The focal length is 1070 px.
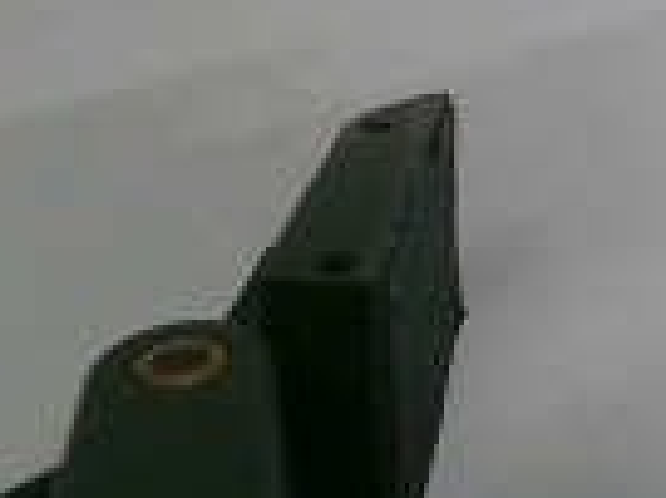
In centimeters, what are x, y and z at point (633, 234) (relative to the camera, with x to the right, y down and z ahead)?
(4.1, -0.2, 14.4)

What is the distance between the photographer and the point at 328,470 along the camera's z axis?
0.261 feet

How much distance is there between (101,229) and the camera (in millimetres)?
139

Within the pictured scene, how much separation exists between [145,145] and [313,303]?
0.234ft

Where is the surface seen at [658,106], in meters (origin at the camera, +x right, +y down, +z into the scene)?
(0.047, -0.021, 0.148)

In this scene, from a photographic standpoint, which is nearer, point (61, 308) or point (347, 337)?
point (347, 337)

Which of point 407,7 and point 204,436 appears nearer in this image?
point 204,436

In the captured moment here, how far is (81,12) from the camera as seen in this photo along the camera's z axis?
5.71 inches

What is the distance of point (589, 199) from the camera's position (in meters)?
0.14

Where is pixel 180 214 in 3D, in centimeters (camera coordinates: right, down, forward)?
(-1.8, -0.5, 14.0)

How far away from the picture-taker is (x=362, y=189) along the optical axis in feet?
0.29

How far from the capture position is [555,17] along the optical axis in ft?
0.49

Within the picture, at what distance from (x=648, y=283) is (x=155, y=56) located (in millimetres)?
72

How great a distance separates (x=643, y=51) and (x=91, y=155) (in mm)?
76

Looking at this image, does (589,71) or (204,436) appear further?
(589,71)

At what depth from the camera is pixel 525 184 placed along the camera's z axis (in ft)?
0.47

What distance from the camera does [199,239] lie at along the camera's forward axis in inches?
5.50

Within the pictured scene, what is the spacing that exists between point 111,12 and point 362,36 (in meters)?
0.03

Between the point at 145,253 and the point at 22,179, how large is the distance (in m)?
0.02

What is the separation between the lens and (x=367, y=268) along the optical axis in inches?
3.01
